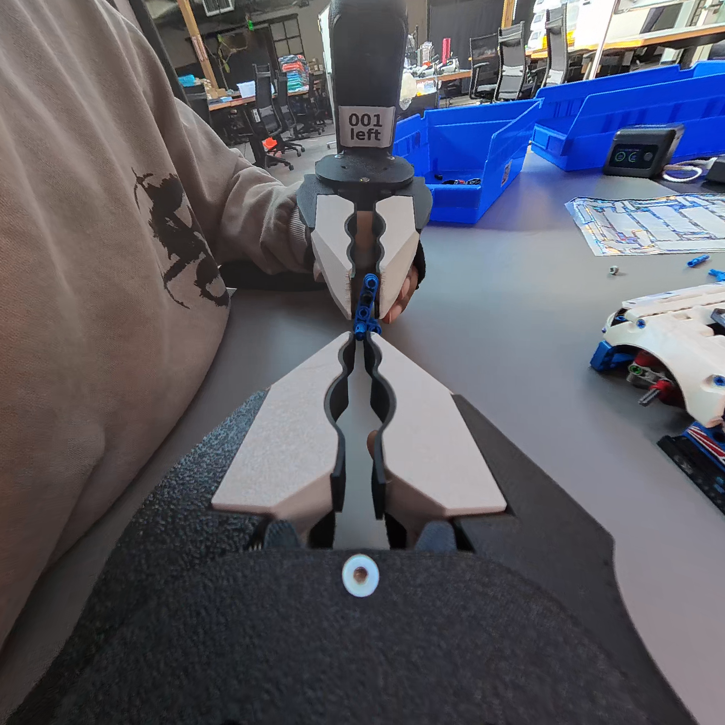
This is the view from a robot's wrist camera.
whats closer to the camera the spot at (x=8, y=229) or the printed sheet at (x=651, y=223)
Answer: the spot at (x=8, y=229)
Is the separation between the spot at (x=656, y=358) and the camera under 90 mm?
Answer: no
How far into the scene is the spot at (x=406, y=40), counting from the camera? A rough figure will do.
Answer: 175 mm
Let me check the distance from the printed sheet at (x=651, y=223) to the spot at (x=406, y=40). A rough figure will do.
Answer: 362 mm
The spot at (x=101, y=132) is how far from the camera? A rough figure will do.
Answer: 213 mm
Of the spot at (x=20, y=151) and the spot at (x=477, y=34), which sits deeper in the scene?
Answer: the spot at (x=477, y=34)
